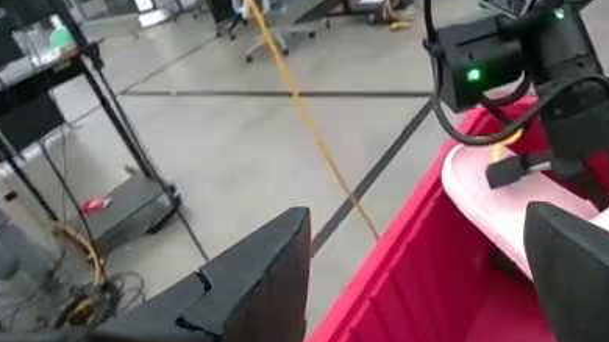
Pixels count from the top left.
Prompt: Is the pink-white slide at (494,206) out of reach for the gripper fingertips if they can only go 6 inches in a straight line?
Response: Yes

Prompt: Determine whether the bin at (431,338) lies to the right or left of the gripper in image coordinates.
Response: Right

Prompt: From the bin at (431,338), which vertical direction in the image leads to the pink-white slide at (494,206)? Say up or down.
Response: Up

